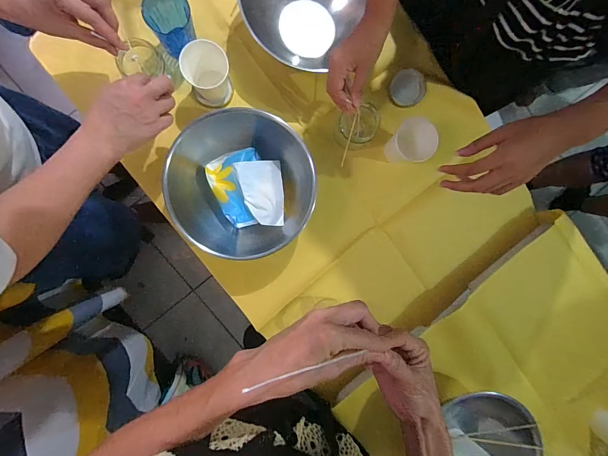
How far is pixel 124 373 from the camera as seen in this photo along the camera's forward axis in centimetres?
87.8

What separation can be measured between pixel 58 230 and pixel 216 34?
16.83 inches

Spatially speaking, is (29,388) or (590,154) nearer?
(29,388)

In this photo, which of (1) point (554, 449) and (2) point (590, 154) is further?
(2) point (590, 154)

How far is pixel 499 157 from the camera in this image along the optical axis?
15.69 inches

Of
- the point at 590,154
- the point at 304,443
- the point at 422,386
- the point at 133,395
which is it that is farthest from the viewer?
the point at 590,154

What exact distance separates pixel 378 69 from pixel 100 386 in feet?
3.08

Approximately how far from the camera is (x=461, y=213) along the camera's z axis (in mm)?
630

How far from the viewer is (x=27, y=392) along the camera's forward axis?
59.6cm

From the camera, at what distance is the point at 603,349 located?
0.75 metres

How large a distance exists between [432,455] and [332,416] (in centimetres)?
26.8

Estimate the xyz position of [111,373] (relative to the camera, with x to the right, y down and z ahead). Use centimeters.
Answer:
(-52.5, 39.5, 86.0)

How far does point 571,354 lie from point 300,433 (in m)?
0.79

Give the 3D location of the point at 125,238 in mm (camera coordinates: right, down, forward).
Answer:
(-640, 39, 1136)

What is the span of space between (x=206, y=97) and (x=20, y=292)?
58.3 centimetres

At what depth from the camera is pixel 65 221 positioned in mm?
399

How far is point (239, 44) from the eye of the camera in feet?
1.90

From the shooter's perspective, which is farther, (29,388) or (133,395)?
(133,395)

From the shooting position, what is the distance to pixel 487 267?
24.81 inches

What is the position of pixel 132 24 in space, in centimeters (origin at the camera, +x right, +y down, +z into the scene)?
(-30.2, -35.9, 55.8)

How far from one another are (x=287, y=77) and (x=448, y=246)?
45.4 cm

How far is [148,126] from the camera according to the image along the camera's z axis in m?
0.44

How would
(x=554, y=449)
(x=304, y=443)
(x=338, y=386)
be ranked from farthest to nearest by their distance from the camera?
(x=554, y=449) → (x=338, y=386) → (x=304, y=443)
